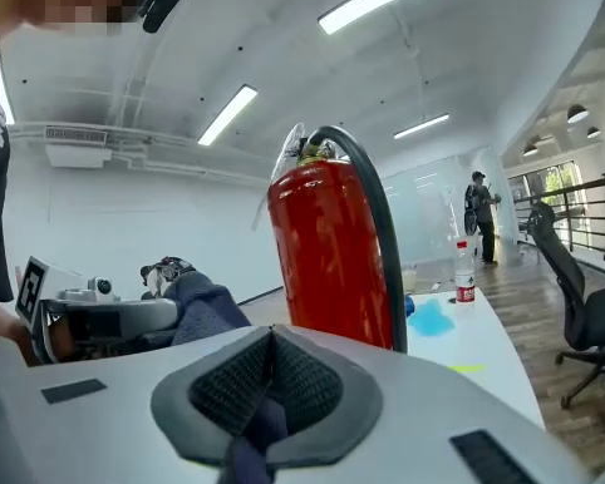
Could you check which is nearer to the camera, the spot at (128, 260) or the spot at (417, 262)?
The spot at (128, 260)
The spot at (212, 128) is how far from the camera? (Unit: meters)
2.1 m
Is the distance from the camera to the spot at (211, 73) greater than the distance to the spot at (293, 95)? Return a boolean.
False
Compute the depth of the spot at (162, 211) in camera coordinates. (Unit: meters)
2.9 m
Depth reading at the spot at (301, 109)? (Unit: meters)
3.5 m
